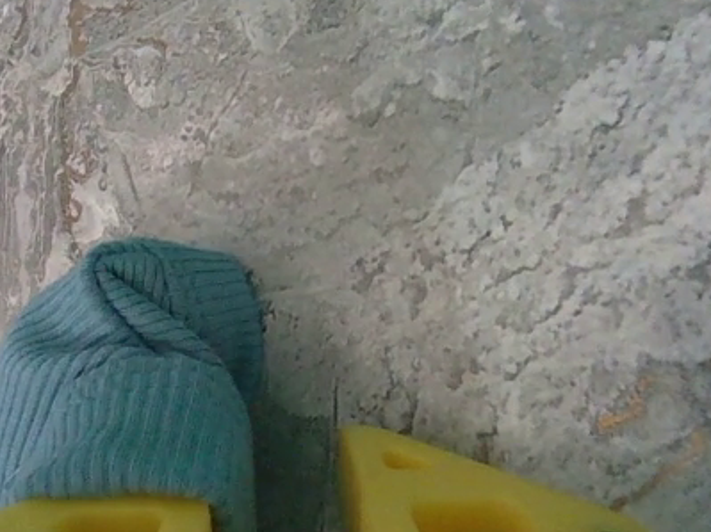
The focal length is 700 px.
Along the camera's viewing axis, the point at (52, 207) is 13 cm out.
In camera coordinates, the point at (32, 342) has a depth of 9 cm.
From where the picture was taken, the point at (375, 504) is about 7 cm away.
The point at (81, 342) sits 9 cm from the camera.
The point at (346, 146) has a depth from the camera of 10 cm.
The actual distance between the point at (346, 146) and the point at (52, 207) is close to 7 cm.
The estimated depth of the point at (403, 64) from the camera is 10 cm.
